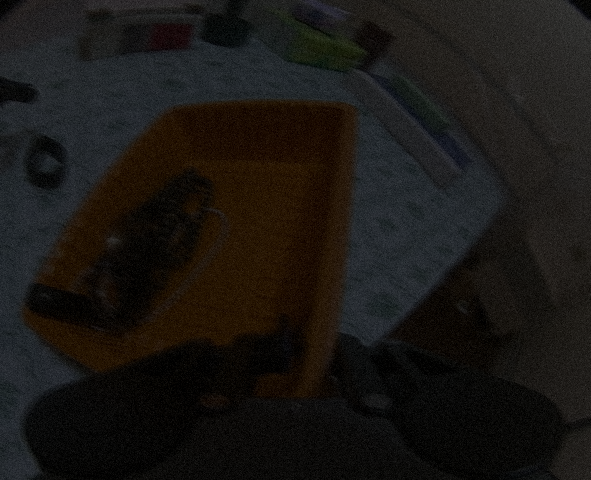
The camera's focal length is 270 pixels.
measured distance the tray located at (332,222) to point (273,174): 15 centimeters
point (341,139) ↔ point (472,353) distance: 138 centimeters
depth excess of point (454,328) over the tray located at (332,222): 99 centimeters
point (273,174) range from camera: 26 centimeters
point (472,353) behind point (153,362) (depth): 104 centimeters
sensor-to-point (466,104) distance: 108 centimeters
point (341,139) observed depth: 18 centimeters
